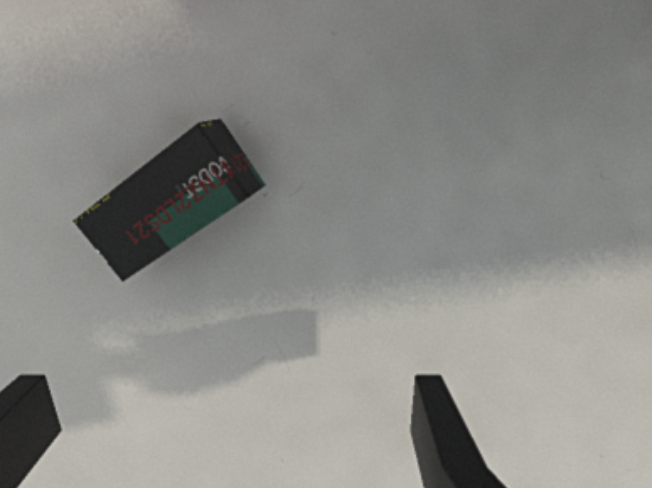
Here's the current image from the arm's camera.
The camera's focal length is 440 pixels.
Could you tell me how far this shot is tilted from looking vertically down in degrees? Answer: 21 deg.
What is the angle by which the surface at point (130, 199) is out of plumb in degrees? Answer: 90 deg.
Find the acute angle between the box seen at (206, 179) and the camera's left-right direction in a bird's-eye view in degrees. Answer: 33 deg.
